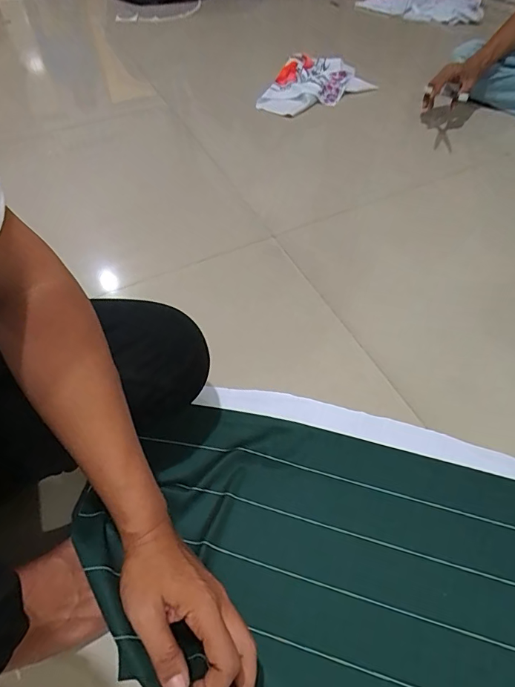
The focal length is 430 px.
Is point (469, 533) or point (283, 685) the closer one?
point (283, 685)

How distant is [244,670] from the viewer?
0.36 meters

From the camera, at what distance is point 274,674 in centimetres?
41.7

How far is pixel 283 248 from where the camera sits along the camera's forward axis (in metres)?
0.81

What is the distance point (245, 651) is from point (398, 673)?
166mm

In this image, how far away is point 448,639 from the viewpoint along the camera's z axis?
1.419 ft

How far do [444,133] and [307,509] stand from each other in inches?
37.94

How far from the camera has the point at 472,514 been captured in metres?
0.50

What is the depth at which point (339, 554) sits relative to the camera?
0.48 metres

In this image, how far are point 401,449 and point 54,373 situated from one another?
423 millimetres

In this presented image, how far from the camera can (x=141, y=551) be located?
37.6 centimetres

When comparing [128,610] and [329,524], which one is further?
[329,524]

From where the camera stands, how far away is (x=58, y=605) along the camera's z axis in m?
0.41

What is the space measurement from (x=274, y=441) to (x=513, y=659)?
32.6 cm

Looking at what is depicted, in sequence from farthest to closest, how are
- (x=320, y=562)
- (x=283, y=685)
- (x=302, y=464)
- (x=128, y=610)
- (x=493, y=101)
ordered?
1. (x=493, y=101)
2. (x=302, y=464)
3. (x=320, y=562)
4. (x=283, y=685)
5. (x=128, y=610)

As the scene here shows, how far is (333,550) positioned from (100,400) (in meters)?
0.31

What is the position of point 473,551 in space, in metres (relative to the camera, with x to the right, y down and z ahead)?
(0.242, 0.233, 0.477)

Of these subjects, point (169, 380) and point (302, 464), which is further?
point (302, 464)

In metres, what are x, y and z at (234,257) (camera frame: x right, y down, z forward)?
(-0.043, -0.158, 0.778)

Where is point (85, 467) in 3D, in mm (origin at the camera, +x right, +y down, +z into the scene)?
(-152, 110, 376)

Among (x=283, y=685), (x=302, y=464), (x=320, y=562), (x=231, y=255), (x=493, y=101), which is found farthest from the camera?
(x=493, y=101)

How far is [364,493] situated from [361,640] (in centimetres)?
15.0

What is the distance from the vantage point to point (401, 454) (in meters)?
0.55
